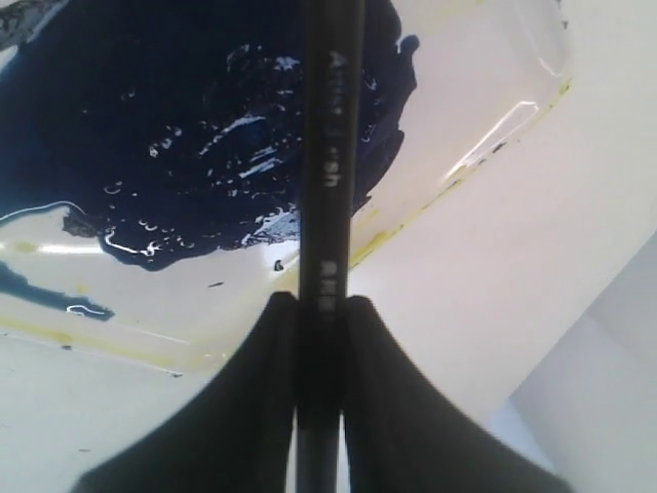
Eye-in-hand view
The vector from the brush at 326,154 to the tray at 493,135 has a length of 18.6 centimetres.
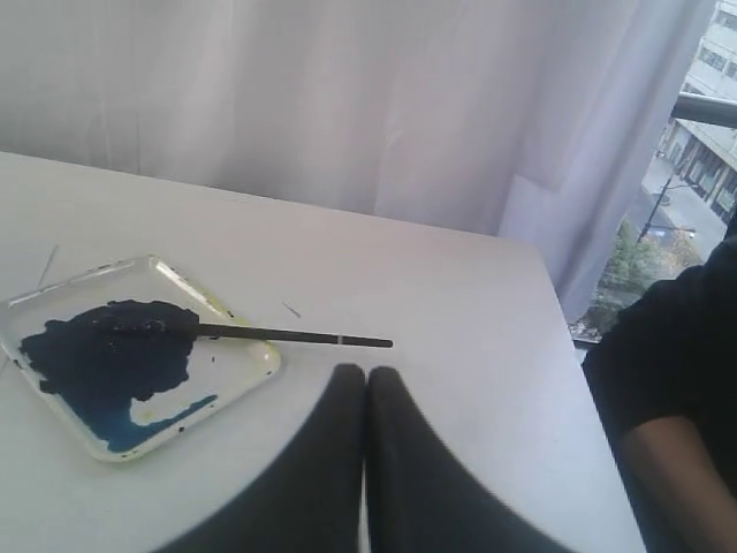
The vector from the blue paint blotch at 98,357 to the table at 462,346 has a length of 39.7 centimetres.
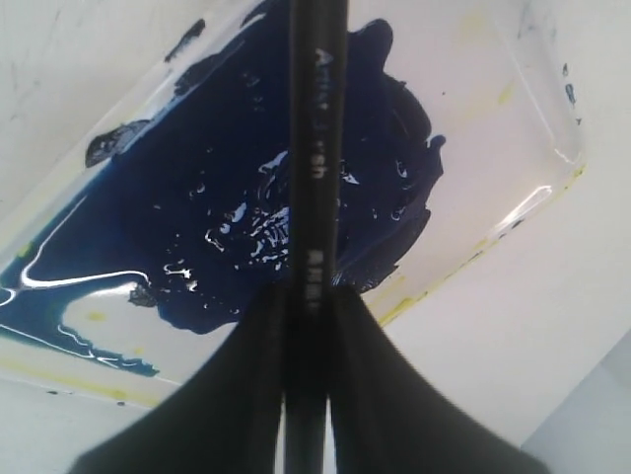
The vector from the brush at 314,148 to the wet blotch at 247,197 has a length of 10.9 centimetres.
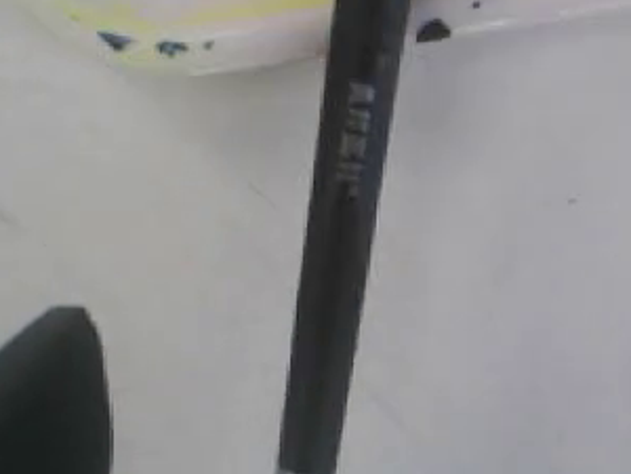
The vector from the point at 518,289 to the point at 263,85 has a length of 5.7 centimetres.
